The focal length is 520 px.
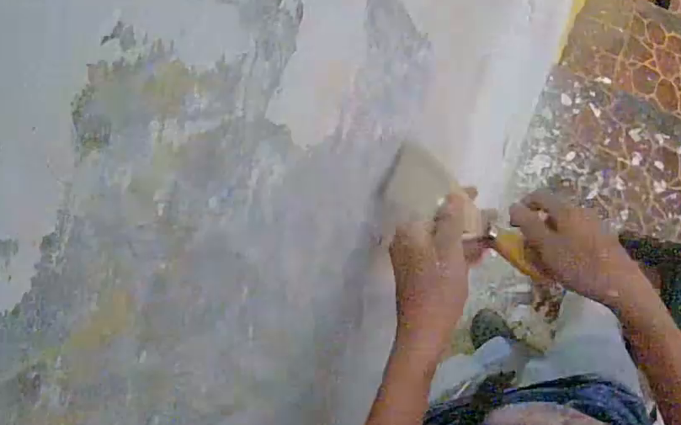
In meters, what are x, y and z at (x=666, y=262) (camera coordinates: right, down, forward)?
(0.856, 0.098, 1.166)

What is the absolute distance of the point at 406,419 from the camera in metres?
0.360

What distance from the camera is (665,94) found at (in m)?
1.350

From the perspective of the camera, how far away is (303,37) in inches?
9.16

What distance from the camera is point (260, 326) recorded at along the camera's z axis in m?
0.305

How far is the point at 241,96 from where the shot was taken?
211mm

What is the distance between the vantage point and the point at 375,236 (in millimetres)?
427

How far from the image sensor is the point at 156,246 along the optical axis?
0.632 ft

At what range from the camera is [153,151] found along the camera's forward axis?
17.5 cm

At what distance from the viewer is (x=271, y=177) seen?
260 millimetres
